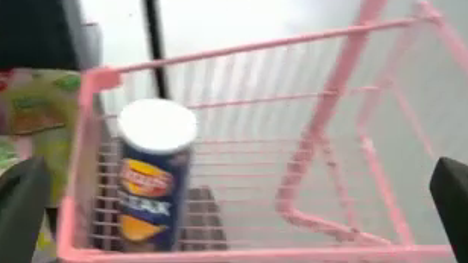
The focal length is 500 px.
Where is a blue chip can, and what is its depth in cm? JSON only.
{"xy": [157, 122], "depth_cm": 43.6}
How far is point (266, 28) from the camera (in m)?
2.088
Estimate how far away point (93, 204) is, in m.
0.583
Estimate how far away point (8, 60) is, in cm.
71.0
